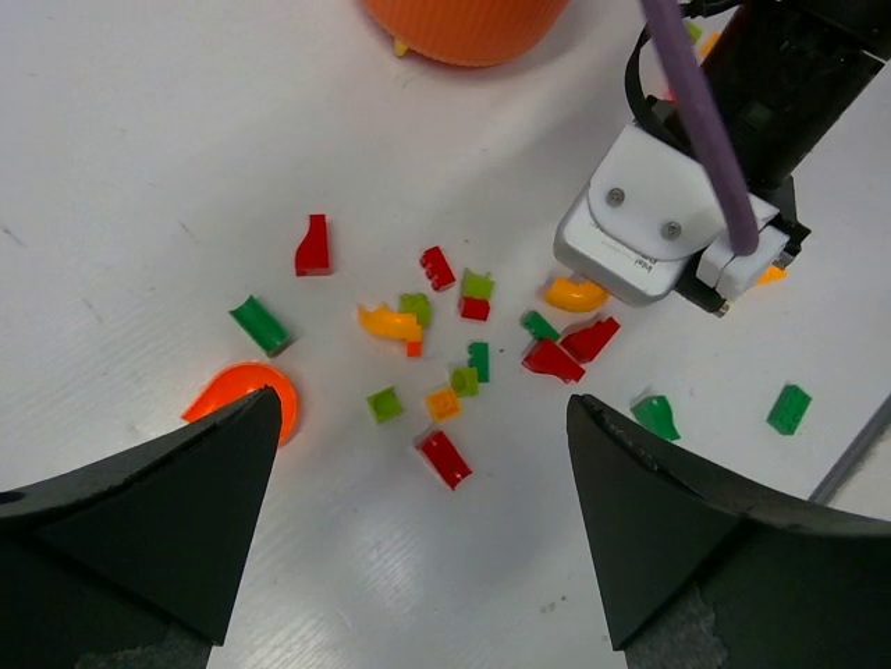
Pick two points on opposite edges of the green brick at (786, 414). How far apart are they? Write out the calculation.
Real span ≈ 3.5 cm
Edge pixels: (778, 431), (800, 387)
Apparent span = √((800 − 778)² + (431 − 387)²) = 49 px
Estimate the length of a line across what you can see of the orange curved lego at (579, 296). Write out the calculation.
Real span ≈ 3.8 cm
Edge pixels: (548, 291), (606, 301)
Apparent span = √((606 − 548)² + (301 − 291)²) = 59 px
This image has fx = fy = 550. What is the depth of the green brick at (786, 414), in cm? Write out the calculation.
Depth = focal length × real span ÷ apparent span = 550 × 3.5 ÷ 49 = 39.3 cm
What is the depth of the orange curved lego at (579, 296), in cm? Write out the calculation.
Depth = focal length × real span ÷ apparent span = 550 × 3.8 ÷ 59 = 35.4 cm
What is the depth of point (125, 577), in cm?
7.9
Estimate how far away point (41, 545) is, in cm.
6.3
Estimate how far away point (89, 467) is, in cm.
9.1
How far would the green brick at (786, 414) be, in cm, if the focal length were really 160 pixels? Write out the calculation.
Depth = focal length × real span ÷ apparent span = 160 × 3.5 ÷ 49 = 11.4 cm
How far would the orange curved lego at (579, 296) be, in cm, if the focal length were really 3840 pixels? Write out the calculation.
Depth = focal length × real span ÷ apparent span = 3840 × 3.8 ÷ 59 = 247.3 cm
